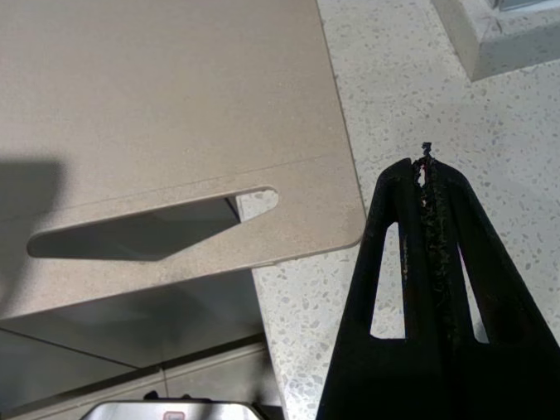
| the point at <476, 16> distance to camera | 31.5 centimetres. |
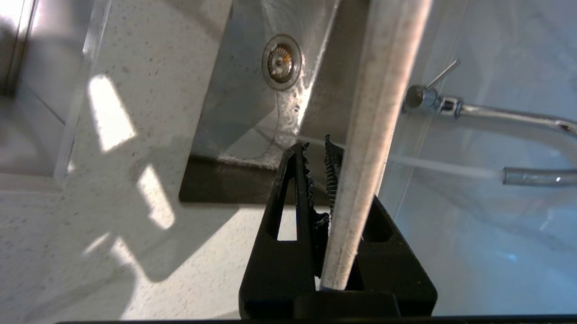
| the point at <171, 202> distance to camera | 29.6 centimetres. |
